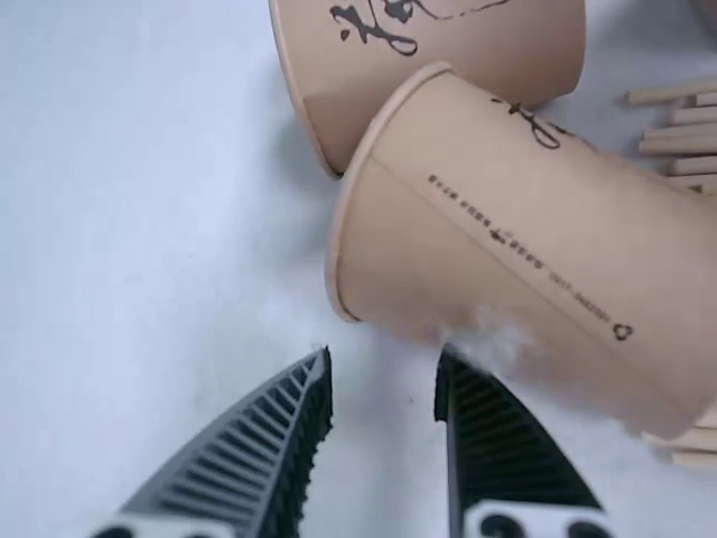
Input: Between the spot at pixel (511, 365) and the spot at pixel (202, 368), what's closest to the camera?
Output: the spot at pixel (511, 365)
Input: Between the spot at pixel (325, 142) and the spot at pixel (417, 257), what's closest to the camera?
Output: the spot at pixel (417, 257)
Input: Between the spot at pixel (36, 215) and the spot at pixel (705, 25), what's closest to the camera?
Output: the spot at pixel (705, 25)
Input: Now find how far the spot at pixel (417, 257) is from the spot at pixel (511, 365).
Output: about 0.031m
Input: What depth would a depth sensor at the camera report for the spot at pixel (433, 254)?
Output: about 0.106m
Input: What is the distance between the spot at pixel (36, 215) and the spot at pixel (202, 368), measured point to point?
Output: about 0.158m
